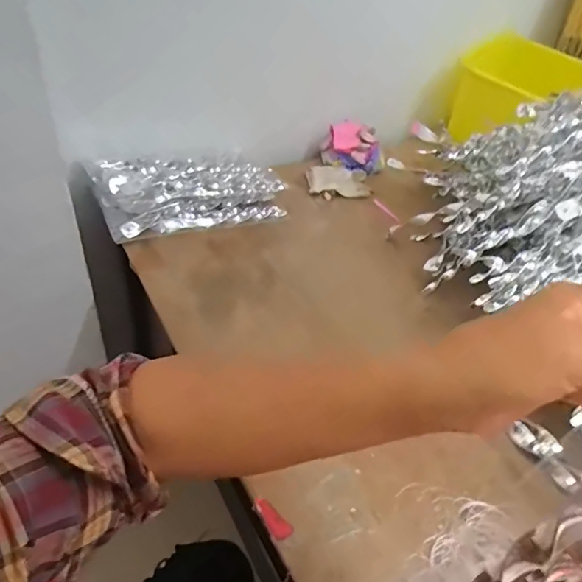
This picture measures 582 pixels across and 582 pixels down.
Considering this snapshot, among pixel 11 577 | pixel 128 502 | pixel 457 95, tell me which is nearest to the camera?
pixel 11 577

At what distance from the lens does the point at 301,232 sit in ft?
2.687

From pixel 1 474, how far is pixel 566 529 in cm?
30.3

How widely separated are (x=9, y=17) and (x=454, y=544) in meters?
0.621

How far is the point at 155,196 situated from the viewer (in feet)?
2.439

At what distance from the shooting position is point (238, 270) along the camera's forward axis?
0.713 metres

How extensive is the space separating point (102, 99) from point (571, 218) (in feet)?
2.156

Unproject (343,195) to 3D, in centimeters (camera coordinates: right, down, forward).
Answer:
(10.3, -18.7, 94.6)

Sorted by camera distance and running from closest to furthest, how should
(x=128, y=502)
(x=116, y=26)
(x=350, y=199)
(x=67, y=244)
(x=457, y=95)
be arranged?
(x=128, y=502)
(x=116, y=26)
(x=67, y=244)
(x=350, y=199)
(x=457, y=95)

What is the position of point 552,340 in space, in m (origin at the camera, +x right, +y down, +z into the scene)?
(0.116, 0.022, 0.214)

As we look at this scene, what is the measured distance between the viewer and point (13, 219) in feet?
2.406

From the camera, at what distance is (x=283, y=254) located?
76.7cm

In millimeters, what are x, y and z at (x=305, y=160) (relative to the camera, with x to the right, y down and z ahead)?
(32, -286, 1062)

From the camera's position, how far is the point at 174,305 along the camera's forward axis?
68.4cm

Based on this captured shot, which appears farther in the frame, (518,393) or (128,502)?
(128,502)

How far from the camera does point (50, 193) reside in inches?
28.01

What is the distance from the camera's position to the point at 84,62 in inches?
22.35

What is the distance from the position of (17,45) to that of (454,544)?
0.657 metres

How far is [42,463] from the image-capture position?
237mm

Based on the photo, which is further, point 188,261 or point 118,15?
point 188,261

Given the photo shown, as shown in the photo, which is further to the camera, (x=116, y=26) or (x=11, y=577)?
(x=116, y=26)

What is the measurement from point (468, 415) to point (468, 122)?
1128 mm

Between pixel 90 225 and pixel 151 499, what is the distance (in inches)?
23.78
